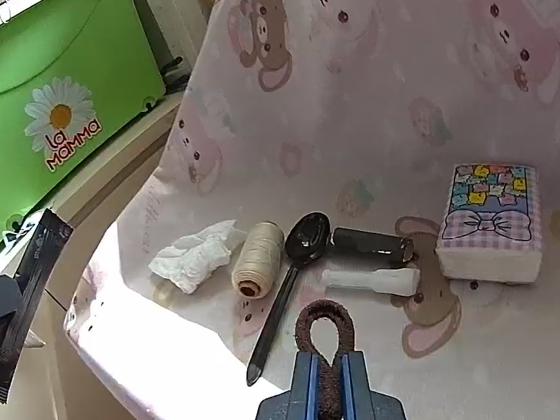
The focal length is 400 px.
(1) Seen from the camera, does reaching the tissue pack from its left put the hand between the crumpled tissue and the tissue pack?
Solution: Yes
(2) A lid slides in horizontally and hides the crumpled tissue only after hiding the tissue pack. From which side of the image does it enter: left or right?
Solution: Right
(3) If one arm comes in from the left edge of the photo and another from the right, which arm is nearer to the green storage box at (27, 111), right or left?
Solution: Left
